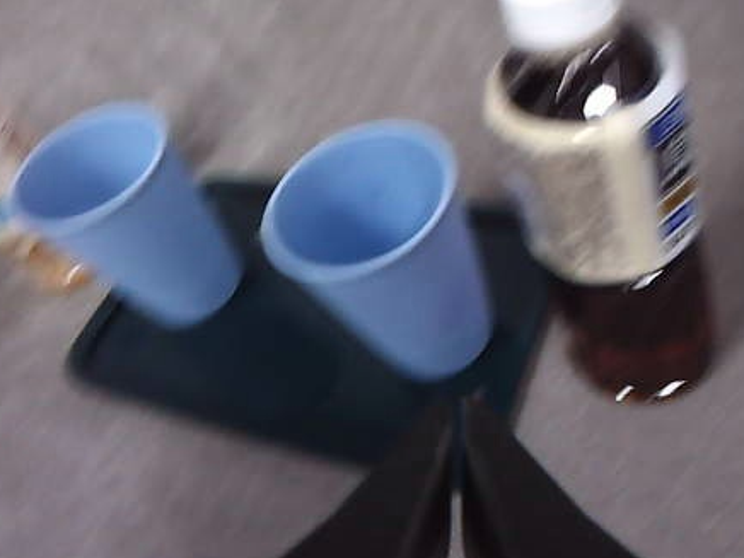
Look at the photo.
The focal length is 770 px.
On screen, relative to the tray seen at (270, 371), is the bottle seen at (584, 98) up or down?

up

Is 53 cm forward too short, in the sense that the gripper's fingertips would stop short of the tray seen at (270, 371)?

no

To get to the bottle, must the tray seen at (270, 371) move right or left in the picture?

right

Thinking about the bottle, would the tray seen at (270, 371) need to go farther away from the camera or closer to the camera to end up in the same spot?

closer

